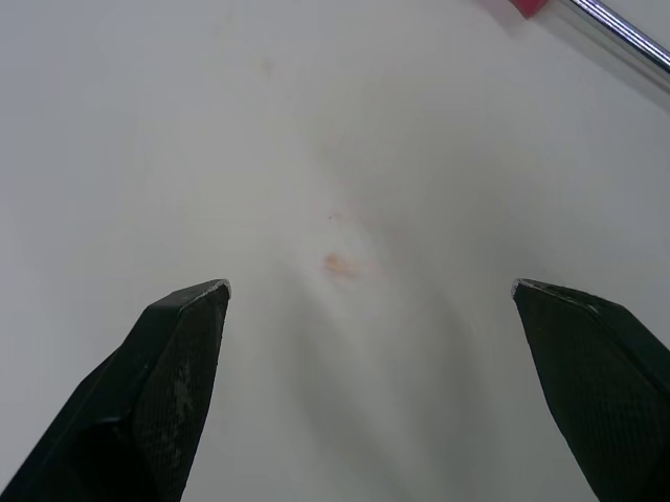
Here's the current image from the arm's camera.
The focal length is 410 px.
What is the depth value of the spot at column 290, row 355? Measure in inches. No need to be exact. ~6 in
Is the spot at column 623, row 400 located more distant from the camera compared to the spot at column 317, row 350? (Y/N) N
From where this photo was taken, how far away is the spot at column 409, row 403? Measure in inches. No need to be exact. ~5 in
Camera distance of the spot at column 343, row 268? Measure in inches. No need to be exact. ~6 in
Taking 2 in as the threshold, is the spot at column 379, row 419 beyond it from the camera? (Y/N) Y
